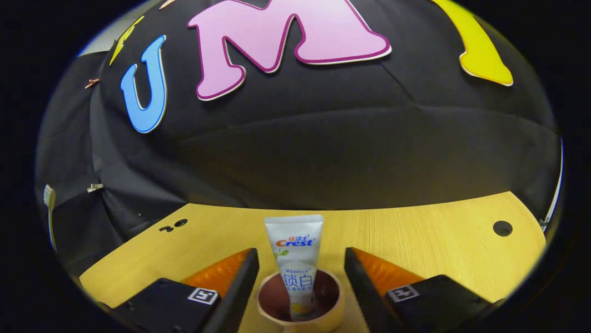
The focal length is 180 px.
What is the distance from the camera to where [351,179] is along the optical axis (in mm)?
339

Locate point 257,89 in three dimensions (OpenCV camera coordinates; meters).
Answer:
(-0.066, -0.150, 0.278)

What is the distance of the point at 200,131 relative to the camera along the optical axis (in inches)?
14.14

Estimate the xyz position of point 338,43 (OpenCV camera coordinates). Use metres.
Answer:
(0.065, -0.214, 0.207)

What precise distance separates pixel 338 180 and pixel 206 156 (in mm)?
317

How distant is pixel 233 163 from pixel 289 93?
0.725ft

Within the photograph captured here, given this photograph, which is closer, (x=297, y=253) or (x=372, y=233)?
(x=297, y=253)

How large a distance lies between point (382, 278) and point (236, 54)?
38.0cm

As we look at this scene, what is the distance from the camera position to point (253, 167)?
38.5 cm

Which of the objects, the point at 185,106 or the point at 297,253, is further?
the point at 185,106

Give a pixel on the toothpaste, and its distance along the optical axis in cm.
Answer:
(295, 268), 12.5 cm

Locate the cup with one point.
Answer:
[326, 323]

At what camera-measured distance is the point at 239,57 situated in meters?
0.247

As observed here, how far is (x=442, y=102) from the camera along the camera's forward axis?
0.203 m

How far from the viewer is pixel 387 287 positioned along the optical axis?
0.225 feet

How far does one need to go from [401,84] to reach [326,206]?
32.9 cm

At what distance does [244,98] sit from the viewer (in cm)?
29.1

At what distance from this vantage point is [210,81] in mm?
279

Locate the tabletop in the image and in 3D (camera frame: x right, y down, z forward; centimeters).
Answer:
(431, 246), at (22.9, 15.0, 20.7)

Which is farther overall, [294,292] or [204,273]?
[294,292]
